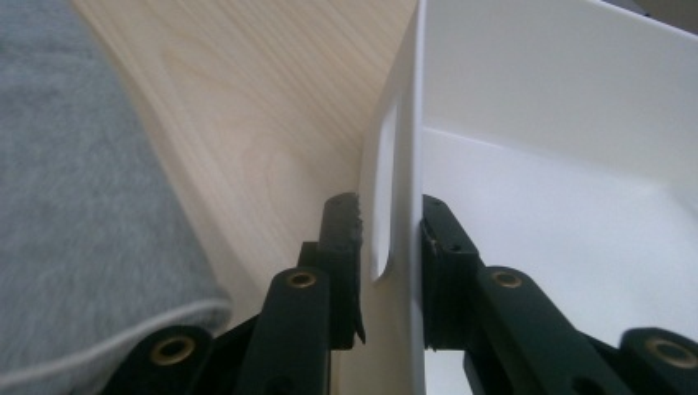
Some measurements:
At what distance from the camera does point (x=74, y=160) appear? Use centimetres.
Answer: Measured from the camera, point (x=74, y=160) is 13.7 cm away.
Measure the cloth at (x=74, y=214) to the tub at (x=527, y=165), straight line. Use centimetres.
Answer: The 3D distance between the cloth at (x=74, y=214) and the tub at (x=527, y=165) comes to 24.3 cm.
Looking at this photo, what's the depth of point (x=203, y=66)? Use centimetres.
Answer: Point (x=203, y=66) lies at roughly 20.3 cm from the camera.
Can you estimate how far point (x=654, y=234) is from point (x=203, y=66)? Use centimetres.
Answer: The Euclidean distance from point (x=203, y=66) to point (x=654, y=234) measures 30.3 cm.
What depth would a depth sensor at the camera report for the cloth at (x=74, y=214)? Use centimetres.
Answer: The cloth at (x=74, y=214) lies at roughly 12.6 cm from the camera.
